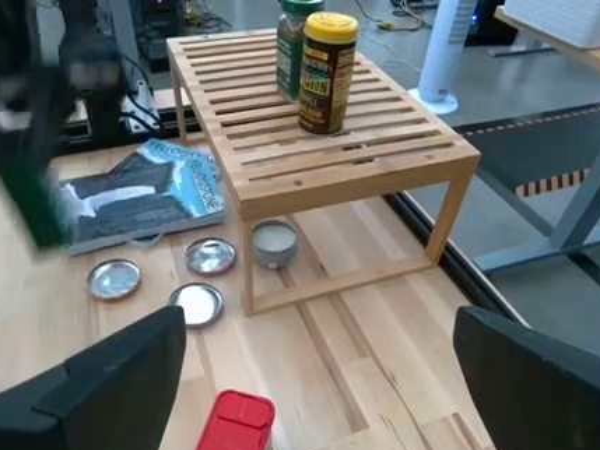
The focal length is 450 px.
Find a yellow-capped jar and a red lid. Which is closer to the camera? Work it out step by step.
Yellow-capped jar: at (330, 28), depth ~ 40.0 cm
Red lid: at (231, 447), depth ~ 32.4 cm
Compare the depths: 32.4 < 40.0
Closer: red lid
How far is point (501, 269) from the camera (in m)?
1.613
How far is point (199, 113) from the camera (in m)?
0.501
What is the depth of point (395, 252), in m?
0.590
